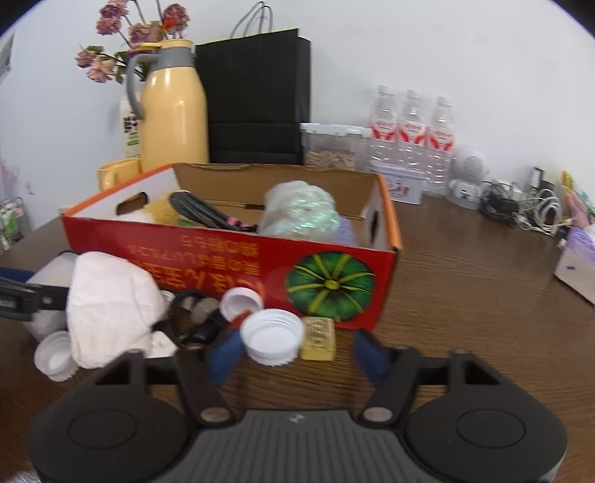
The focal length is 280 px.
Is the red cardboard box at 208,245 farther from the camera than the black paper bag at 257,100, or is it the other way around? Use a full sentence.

Ranking the red cardboard box at 208,245 and the black paper bag at 257,100 by depth, the farther comes out as the black paper bag.

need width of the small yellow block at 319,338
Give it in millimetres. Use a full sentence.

A gripper closing on the small yellow block at 319,338 needs an opening of about 21mm.

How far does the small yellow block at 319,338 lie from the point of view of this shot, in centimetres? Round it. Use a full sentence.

In this image, the depth of the small yellow block at 319,338 is roughly 18cm.

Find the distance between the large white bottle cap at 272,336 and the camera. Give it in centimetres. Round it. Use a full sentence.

Seen from the camera, the large white bottle cap at 272,336 lies at a depth of 17cm.

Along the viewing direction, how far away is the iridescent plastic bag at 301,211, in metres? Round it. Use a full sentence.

The iridescent plastic bag at 301,211 sits 0.19m from the camera.

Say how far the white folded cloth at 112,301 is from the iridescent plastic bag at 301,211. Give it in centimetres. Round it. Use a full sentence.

Going straight from the white folded cloth at 112,301 to the iridescent plastic bag at 301,211 covers 15cm.

